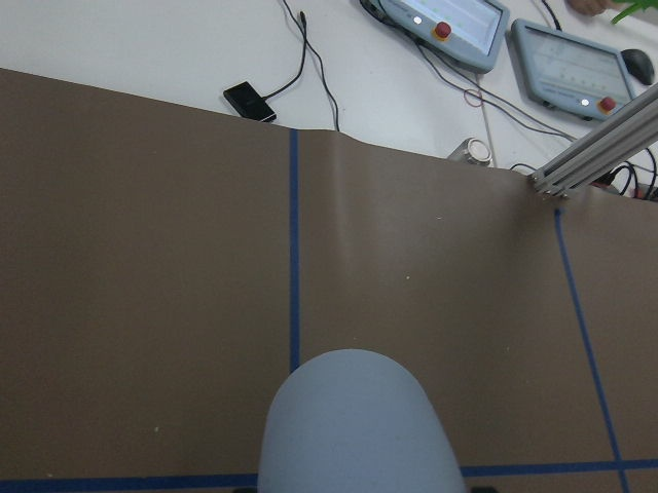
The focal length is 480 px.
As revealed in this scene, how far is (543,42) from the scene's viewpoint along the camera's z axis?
103.9 cm

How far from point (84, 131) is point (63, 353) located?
236mm

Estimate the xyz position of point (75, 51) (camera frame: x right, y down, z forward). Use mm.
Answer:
(-354, -275, 664)

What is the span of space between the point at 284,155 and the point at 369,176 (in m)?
0.112

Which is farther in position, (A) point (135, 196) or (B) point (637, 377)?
(B) point (637, 377)

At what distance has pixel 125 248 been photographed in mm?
477

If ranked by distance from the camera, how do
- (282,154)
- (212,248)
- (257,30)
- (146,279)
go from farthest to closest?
1. (257,30)
2. (282,154)
3. (212,248)
4. (146,279)

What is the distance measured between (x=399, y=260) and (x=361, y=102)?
13.92 inches

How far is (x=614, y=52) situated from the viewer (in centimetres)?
111.3

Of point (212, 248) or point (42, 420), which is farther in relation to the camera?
point (212, 248)

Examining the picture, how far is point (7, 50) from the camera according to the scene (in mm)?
628

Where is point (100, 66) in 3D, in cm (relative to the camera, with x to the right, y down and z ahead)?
(-32.0, -25.6, 66.7)

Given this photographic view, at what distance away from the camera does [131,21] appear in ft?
2.350

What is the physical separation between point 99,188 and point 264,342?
0.764 feet

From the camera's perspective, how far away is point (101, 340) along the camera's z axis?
43.8 cm

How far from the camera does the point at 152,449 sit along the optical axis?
0.418m

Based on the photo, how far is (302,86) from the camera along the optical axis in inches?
30.61

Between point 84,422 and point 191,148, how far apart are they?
301mm

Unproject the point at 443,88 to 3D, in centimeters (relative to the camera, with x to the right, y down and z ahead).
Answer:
(21.4, -29.9, 89.2)

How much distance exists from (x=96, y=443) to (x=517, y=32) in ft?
3.514

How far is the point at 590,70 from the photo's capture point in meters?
1.058

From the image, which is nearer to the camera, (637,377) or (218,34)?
(637,377)

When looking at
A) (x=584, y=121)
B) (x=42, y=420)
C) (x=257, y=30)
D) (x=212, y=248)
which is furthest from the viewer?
(x=584, y=121)
